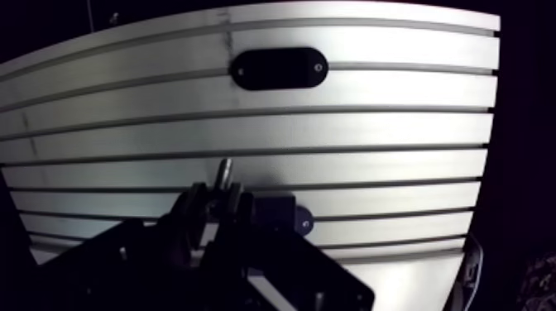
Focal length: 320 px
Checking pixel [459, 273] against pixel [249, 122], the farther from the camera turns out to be pixel [459, 273].
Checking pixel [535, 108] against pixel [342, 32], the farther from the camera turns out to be pixel [535, 108].
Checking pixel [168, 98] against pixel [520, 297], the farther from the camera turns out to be pixel [520, 297].
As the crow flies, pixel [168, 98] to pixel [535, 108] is 143.4 centimeters.
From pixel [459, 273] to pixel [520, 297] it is 201.9 centimeters.
